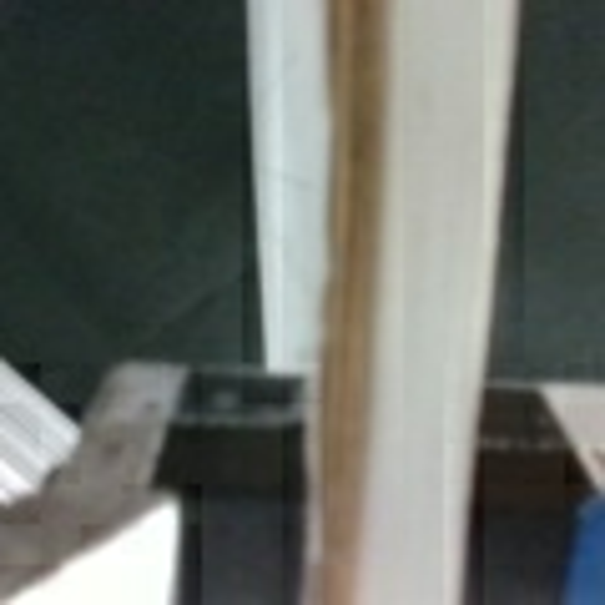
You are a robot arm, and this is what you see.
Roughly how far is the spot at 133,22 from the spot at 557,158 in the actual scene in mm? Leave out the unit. 277
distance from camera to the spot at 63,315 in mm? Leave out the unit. 620
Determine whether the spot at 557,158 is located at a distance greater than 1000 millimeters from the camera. Nope.
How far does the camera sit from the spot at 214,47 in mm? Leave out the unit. 478
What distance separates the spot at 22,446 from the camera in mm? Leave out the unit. 408
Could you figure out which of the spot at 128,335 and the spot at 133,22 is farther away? spot at 128,335
